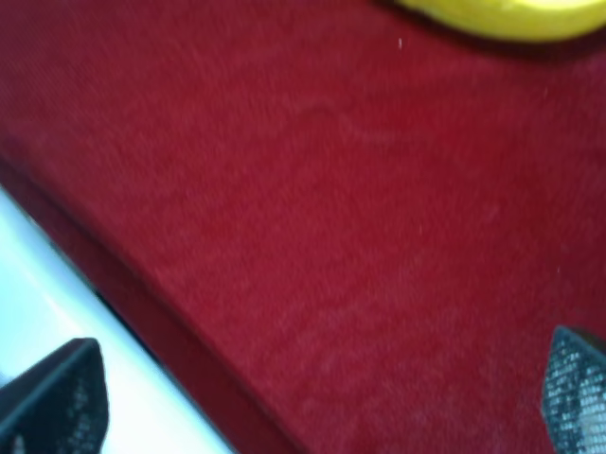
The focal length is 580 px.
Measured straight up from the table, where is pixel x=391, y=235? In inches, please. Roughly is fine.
Its height is 0 inches.
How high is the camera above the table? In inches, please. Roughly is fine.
It's 13 inches up.
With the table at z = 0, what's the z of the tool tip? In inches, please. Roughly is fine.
The tips are 8 inches up.
